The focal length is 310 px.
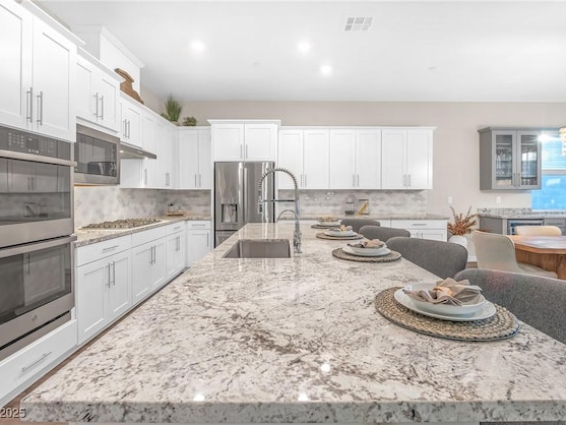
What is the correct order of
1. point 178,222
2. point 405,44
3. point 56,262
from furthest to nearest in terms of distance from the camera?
point 178,222, point 405,44, point 56,262

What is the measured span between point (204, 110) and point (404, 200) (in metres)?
3.78

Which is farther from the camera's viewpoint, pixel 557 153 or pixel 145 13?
pixel 557 153

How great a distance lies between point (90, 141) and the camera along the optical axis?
2632 millimetres

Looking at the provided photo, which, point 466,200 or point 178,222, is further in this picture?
point 466,200

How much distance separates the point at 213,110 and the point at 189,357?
5343 mm

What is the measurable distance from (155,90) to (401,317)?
523 centimetres

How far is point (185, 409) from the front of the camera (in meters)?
0.44

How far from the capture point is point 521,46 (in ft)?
11.1

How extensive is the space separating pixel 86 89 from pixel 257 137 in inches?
96.4

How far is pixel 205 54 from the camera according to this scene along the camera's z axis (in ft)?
12.1

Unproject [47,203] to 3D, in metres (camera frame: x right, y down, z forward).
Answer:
(-1.45, -0.05, 1.99)

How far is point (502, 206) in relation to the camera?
5.36 meters

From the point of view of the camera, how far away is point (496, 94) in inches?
194

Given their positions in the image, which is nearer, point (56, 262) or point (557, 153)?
point (56, 262)

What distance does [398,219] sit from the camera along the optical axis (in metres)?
4.69

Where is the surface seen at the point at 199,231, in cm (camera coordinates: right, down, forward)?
(-124, 28, 474)

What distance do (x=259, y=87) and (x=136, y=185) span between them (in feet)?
7.43

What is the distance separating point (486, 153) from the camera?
5.17 metres

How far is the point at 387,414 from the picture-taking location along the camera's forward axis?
434 mm

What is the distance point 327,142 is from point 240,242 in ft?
10.9

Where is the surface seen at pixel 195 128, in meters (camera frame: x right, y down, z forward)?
(-1.39, -1.34, 5.07)

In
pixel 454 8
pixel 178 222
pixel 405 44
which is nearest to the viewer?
pixel 454 8
